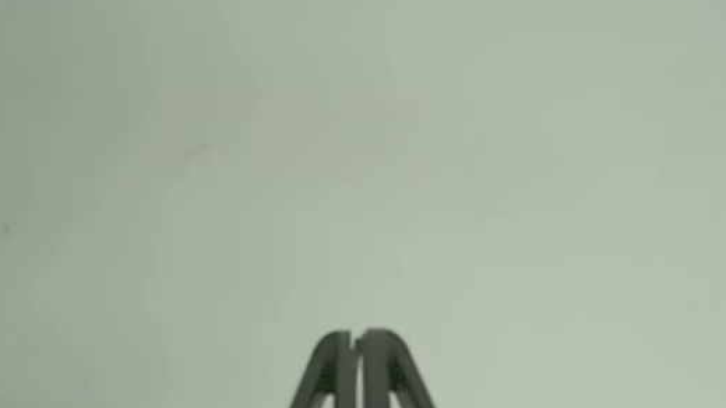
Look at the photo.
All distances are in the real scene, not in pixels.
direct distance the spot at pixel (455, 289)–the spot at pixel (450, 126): 153mm
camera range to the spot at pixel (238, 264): 612mm
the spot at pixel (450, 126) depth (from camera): 568mm
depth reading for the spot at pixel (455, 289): 625mm
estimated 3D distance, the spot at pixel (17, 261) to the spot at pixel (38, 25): 214mm
